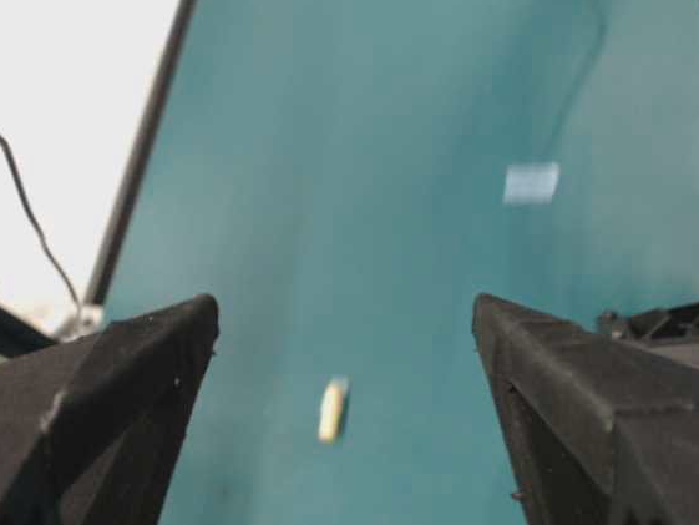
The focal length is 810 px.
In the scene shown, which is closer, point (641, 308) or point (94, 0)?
point (641, 308)

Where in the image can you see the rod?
(334, 409)

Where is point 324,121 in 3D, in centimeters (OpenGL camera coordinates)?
(-1.4, 8.0, -46.2)

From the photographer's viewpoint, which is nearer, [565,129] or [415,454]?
[415,454]

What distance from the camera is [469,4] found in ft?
1.577

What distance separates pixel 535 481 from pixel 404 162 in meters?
0.331

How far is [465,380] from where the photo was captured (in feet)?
1.303

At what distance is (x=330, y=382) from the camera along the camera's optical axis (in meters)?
0.405

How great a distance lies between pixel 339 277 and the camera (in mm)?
425

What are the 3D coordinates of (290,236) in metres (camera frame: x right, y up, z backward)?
(-0.032, 0.014, -0.437)

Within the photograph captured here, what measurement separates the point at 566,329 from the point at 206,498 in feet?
1.003

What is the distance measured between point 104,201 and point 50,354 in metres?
0.363

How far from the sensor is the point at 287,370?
410 millimetres

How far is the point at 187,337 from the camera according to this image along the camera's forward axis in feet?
0.459

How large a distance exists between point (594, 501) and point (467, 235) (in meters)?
0.313

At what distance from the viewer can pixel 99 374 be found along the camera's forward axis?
0.107 meters

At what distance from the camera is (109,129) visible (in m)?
0.477

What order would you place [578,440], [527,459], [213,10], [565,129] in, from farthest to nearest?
1. [213,10]
2. [565,129]
3. [527,459]
4. [578,440]
